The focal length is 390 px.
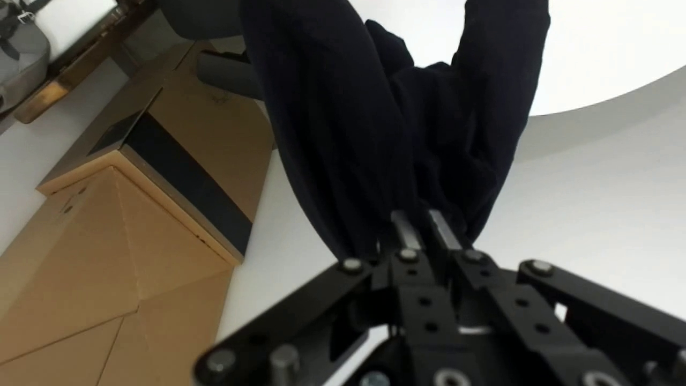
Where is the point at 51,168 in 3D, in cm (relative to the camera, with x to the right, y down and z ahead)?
(-80.6, -7.0, 108.4)

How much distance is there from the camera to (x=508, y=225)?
956 millimetres

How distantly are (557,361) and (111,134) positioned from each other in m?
1.182

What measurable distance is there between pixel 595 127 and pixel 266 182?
1.093 meters

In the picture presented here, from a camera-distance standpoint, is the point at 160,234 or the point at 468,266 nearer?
the point at 468,266

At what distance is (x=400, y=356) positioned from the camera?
8.8 centimetres

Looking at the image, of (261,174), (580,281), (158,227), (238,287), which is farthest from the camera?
(261,174)

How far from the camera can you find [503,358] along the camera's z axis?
3.49 inches

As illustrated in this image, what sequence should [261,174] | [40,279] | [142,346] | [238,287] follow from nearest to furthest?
[40,279], [142,346], [238,287], [261,174]

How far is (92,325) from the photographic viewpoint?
811mm

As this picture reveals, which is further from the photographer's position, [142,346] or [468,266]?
[142,346]

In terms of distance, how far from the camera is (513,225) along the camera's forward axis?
953 mm

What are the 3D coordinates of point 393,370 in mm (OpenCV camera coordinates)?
(11, 38, 85)

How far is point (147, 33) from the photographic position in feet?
4.427

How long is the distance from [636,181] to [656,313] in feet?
3.189

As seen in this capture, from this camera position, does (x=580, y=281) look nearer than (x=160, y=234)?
Yes

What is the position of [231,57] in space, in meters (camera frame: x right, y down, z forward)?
(-0.254, -0.308, 0.888)

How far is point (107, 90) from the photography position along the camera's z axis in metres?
1.298

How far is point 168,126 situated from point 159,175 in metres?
0.160

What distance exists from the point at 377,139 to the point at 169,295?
998mm

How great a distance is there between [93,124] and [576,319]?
1385 mm

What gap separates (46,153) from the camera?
1083 mm

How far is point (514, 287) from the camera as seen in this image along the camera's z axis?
10.6 cm
